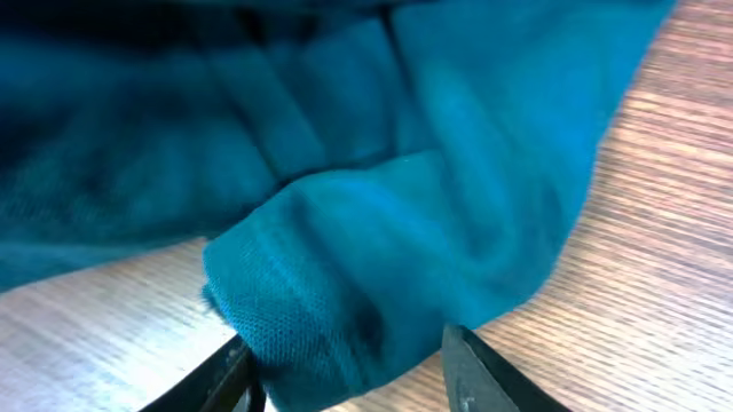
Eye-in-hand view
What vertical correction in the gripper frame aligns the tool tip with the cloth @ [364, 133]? Shift 40 mm up.
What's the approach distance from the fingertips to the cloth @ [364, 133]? 56 mm more.
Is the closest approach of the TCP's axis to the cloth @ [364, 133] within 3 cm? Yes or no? No.
